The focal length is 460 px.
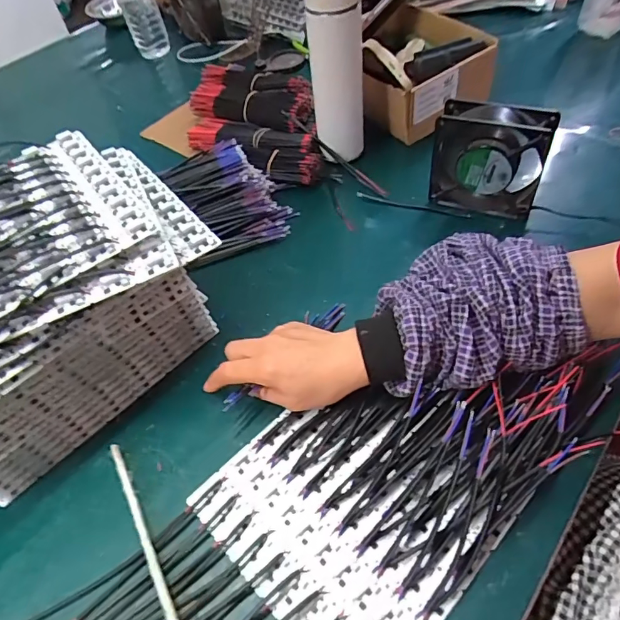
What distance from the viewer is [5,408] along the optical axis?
0.36 m

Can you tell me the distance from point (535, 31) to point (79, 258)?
0.95 metres

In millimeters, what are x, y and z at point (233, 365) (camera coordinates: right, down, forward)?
(-68, 50, 417)

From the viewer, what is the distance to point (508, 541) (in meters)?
0.34

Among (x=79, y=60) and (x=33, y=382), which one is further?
(x=79, y=60)

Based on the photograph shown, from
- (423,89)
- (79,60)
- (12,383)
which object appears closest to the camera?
(12,383)

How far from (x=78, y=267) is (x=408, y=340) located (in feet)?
0.85

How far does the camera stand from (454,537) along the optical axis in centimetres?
34.5

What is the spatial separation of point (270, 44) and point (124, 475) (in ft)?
2.65

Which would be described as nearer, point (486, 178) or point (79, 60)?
point (486, 178)

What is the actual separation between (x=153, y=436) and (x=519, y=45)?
931 mm

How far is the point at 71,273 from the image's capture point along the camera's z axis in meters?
0.35

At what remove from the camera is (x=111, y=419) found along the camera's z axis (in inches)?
17.50

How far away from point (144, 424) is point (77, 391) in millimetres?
69

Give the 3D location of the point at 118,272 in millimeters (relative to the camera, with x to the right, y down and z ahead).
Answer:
(-146, -29, 355)

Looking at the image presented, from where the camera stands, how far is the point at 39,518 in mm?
391

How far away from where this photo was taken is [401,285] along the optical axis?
16.53 inches

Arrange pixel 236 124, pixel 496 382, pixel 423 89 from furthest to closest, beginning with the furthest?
pixel 236 124 → pixel 423 89 → pixel 496 382

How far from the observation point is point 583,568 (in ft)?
1.24

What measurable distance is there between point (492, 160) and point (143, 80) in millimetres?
760

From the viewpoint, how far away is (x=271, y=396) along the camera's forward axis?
0.41 meters

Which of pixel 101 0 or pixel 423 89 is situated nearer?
pixel 423 89

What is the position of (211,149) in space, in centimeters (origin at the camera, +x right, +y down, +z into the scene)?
(-14.0, -22.8, 66.2)
